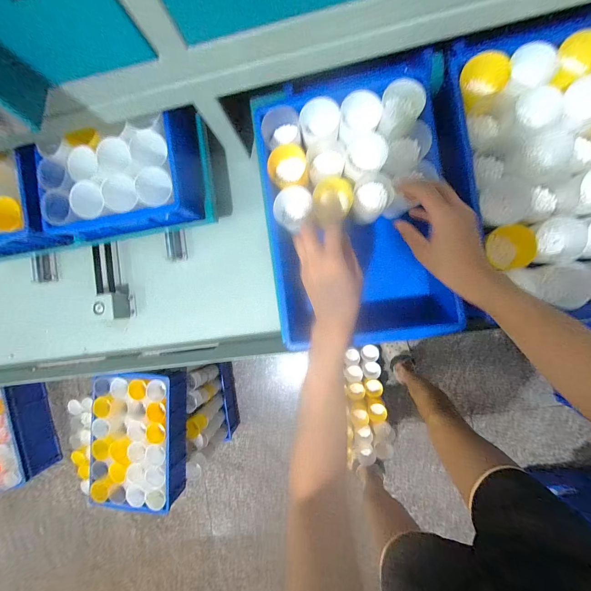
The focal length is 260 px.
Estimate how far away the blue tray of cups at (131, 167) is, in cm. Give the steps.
Edge pixels: (39, 193), (202, 161)
Real span ~ 32.1 cm
Span in pixels = sqrt((202 - 39)**2 + (193 - 161)**2) = 166 px
Distance from the camera = focal length * real span / span in pixels = 260 * 32.1 / 166 = 50.3 cm
